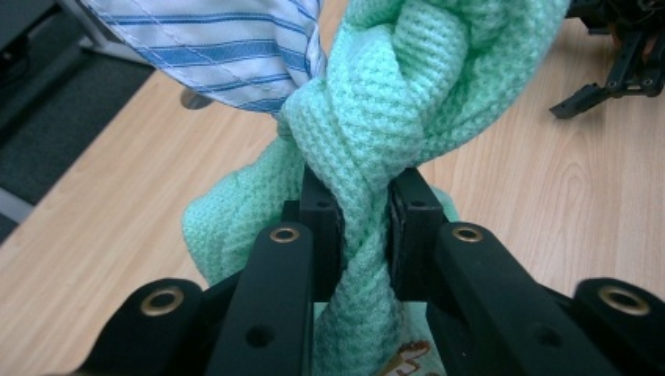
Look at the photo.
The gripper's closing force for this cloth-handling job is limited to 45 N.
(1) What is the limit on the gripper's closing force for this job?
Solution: 45 N
(2) Taking the spot at (399, 176) as the reference, how far behind it is the spot at (606, 215) in depth in centimetres?
Solution: 18.0 cm
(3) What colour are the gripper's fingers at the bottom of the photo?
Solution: The gripper's fingers are black.
(4) Are the camera and the spot at (465, 191) less than 21 cm apart? (Y/N)
Solution: N
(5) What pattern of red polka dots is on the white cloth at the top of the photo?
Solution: The white cloth has blue stripes, not red polka dots.
(6) The green cloth located at (369, 118) is how far from the camera in centimetres?
Solution: 8.3 cm
(7) The spot at (16, 140) or the spot at (428, 44): which one is nearer the camera?
Solution: the spot at (428, 44)
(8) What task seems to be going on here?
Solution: Handling knotted cloths
